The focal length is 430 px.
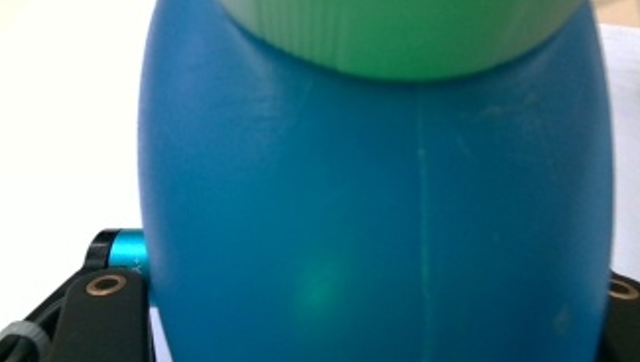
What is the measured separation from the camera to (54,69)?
31.1 cm

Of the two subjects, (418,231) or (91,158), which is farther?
(91,158)

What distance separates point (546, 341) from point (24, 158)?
30.9 centimetres

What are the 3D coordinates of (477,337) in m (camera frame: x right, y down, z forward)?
(0.023, 0.023, 0.062)

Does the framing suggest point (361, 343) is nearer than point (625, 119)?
Yes

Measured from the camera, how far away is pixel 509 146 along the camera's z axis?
0.06 meters

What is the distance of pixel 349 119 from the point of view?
6.1cm

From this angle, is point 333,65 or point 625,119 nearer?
point 333,65

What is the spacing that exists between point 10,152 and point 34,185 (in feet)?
0.12

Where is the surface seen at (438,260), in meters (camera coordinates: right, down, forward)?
(0.016, 0.011, 0.060)

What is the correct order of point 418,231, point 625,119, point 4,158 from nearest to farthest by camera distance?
point 418,231
point 4,158
point 625,119

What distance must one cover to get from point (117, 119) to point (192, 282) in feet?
0.84

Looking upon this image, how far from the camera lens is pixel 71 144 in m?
0.28

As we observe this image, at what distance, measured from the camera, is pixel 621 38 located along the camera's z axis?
1.113 ft

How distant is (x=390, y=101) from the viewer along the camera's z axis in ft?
0.20

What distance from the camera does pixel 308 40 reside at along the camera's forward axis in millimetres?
61

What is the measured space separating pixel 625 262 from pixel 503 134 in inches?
9.38

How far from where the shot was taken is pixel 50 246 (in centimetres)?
23.7

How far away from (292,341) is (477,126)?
0.04 meters

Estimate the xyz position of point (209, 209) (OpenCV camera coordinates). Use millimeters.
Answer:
(-17, 4, 65)

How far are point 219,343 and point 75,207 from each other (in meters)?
0.23

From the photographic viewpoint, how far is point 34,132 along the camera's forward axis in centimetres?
28.0

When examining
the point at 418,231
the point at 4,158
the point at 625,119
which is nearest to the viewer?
the point at 418,231
